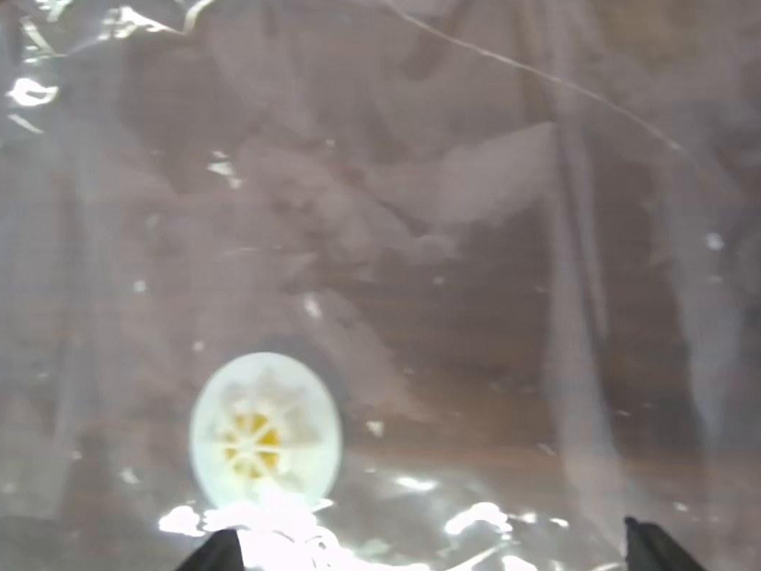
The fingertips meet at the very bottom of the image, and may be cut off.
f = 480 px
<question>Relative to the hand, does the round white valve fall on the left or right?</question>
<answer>Left</answer>
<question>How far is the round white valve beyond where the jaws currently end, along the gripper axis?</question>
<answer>7.7cm</answer>
